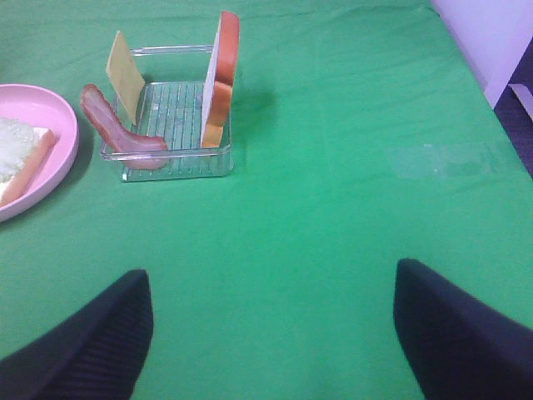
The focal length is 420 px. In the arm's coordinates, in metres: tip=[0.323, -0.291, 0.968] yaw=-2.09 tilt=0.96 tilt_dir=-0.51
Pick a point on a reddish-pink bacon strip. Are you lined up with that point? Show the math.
Reddish-pink bacon strip: at (98, 112)
Spot straight below the gripper: below the image
Gap right in the image ≈ -0.165 m
Gap up in the image ≈ 0.257 m
Image right, in the arm's axes = (cos(yaw), sin(yaw)) = (cos(-2.09), sin(-2.09)) = (-0.496, -0.868)
Image up, in the arm's axes = (-sin(yaw), cos(yaw)) = (0.868, -0.496)
Move = gap right × image right + gap up × image up = -0.165 × (-0.496, -0.868) + 0.257 × (0.868, -0.496) = (0.305, 0.016) m
Target = tip + move = (0.323, -0.291) + (0.305, 0.016) = (0.628, -0.275) m
Length of the move = √(0.305² + 0.016²) = 0.305 m
Lined up (within 0.02 m)? 0.305 ≥ 0.02, so no
